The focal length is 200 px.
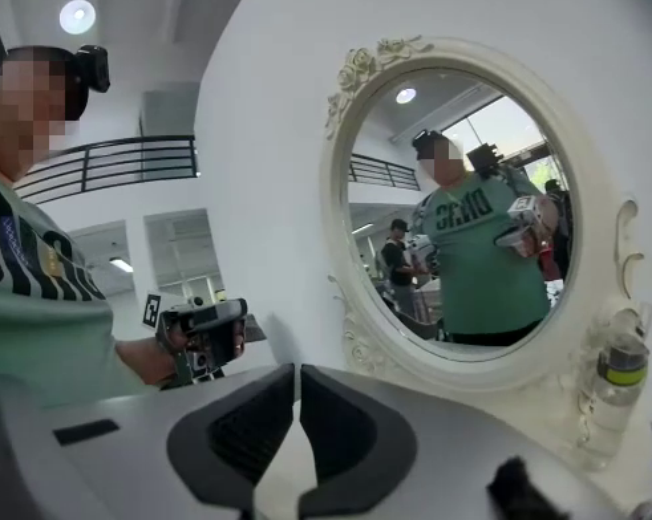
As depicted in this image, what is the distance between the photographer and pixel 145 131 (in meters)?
2.331

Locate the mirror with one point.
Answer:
(466, 222)

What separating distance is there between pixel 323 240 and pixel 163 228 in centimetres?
292.7

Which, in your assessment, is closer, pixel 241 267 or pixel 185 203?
pixel 241 267

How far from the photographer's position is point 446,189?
0.344 meters

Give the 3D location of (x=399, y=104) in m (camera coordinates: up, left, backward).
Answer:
(0.320, -0.160, -0.354)

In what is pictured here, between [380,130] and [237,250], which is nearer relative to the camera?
[380,130]

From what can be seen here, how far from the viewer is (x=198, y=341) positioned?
257 mm

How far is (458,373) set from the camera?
0.330 meters

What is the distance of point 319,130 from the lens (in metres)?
0.503

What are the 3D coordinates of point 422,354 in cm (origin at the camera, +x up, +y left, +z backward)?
(-20.3, -21.6, -40.0)

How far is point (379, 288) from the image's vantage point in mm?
496

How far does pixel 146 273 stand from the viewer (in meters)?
1.690

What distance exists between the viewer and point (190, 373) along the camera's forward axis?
229 mm

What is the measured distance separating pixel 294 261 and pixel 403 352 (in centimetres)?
48.4

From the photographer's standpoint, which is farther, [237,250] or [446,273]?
[237,250]

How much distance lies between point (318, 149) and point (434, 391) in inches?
25.98

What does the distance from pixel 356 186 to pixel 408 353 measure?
40.9cm
